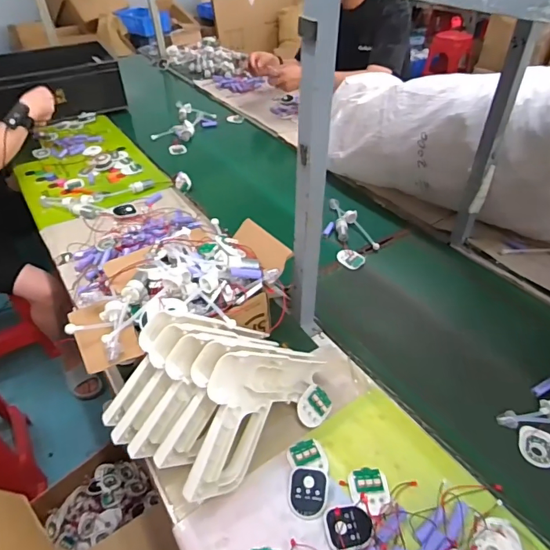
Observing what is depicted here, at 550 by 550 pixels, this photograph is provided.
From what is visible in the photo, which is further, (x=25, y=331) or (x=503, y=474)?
(x=25, y=331)

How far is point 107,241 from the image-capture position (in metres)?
0.936

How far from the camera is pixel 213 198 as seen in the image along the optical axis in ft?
4.209

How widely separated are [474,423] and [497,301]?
27.2 cm

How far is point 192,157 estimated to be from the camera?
1.399 m

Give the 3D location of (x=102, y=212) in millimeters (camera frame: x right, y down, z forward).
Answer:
(-412, -151, 1045)

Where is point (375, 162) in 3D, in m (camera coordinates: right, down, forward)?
(0.256, -0.289, 1.092)

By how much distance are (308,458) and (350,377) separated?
0.152 m

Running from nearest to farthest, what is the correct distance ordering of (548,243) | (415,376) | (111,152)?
(415,376)
(548,243)
(111,152)

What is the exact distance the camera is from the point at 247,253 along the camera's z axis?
29.74 inches

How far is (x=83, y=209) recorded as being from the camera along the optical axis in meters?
1.070

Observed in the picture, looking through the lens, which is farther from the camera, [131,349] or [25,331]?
[25,331]

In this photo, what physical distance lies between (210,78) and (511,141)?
1435 mm

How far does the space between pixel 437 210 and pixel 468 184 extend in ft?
0.418

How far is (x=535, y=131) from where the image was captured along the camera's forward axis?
796 millimetres

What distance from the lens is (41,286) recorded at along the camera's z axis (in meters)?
1.300

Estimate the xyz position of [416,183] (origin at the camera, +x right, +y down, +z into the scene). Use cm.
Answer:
(34.5, -22.4, 103.6)

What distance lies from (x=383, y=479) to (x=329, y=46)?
540 mm

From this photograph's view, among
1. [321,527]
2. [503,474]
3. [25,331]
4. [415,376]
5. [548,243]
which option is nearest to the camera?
[321,527]

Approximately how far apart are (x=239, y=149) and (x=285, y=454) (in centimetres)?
110.9

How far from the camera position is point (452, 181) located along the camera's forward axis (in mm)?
942

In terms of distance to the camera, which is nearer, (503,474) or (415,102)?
(503,474)

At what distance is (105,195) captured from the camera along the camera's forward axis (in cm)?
112.9
